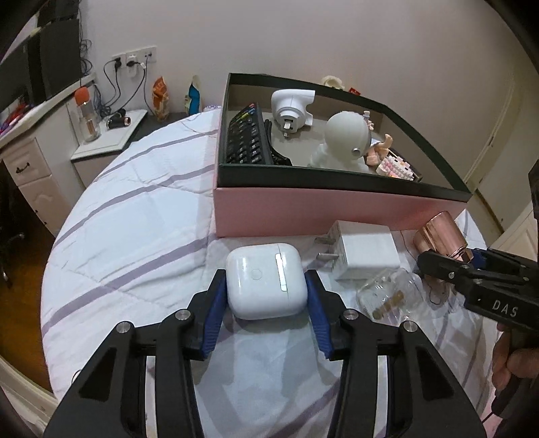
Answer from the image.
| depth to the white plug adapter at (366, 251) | 12.3 cm |
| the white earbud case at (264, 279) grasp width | 4.2 cm |
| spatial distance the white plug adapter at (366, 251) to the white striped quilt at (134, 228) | 16.0 cm |
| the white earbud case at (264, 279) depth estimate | 10.5 cm |
